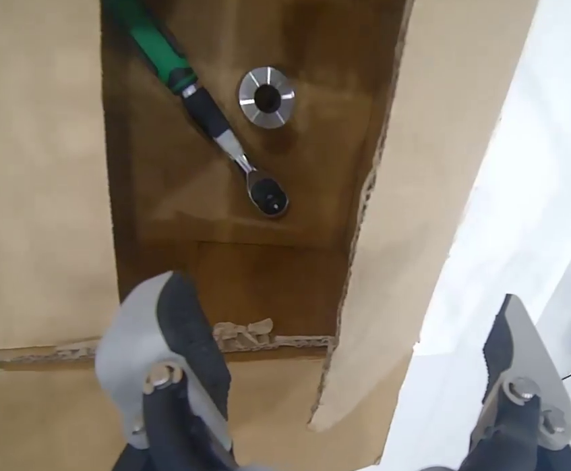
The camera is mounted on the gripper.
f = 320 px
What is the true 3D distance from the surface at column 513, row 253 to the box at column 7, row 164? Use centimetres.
Approximately 52.2cm.
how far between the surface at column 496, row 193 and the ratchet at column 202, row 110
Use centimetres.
Approximately 34.6cm.
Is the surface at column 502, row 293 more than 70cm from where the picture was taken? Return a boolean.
False
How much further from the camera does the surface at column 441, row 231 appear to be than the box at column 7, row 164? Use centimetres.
Approximately 3.4cm.
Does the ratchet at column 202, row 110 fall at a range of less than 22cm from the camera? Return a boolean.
False
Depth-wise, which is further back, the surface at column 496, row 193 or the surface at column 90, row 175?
The surface at column 496, row 193.
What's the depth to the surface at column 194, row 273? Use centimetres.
Approximately 27.4cm.
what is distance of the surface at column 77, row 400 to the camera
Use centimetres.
Approximately 17.5cm.
